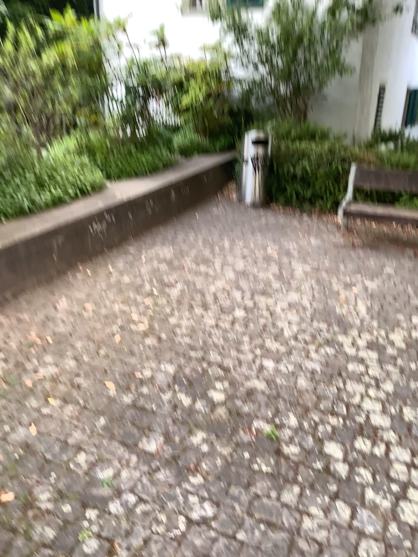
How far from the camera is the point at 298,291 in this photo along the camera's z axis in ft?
11.5

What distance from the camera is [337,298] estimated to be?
3432 millimetres

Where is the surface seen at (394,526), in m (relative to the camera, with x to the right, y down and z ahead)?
(0.65, 0.89, 1.65)

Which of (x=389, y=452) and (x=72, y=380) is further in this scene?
(x=72, y=380)

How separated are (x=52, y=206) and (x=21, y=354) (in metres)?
1.75

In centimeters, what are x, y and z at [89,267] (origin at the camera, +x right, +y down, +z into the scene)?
(-97, -7, 373)

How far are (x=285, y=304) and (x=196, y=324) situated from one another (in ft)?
2.32

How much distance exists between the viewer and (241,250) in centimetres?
428

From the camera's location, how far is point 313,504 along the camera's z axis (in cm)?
171

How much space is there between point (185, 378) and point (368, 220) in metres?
3.21

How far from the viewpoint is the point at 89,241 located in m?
4.00

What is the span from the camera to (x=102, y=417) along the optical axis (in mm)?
2102

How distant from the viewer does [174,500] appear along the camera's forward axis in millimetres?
1701

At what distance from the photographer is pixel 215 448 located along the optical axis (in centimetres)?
196

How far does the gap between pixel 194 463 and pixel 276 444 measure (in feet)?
1.24

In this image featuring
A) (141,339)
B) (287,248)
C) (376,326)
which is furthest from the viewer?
(287,248)

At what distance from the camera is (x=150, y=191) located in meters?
4.53

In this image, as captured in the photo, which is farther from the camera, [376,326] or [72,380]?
[376,326]

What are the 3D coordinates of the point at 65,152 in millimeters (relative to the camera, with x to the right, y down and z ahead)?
(-1347, -1161, 4320)

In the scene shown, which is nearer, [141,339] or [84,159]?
[141,339]

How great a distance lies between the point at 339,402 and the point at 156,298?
1.51m

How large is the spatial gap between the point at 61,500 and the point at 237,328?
152cm

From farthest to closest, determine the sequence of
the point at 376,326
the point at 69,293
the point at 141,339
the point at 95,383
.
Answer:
the point at 69,293 > the point at 376,326 > the point at 141,339 > the point at 95,383
